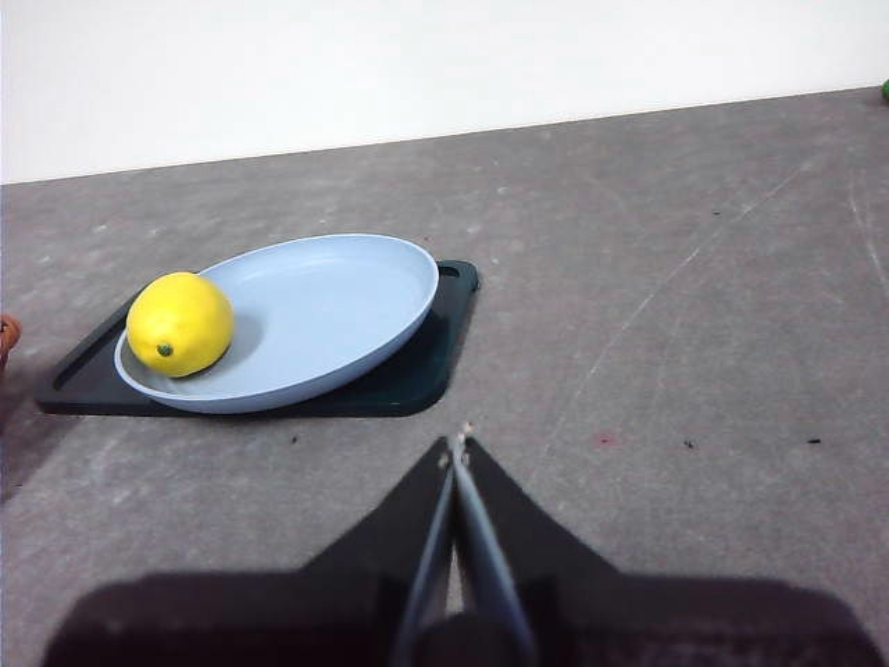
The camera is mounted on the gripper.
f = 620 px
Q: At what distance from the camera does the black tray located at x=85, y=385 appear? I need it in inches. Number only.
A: 15.7
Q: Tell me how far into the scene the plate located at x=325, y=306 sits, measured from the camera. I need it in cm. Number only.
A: 42.2
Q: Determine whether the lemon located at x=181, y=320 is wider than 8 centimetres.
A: No.
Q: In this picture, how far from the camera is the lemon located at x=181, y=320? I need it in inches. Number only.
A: 13.8
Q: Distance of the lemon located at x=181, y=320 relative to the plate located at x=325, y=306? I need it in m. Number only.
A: 0.098
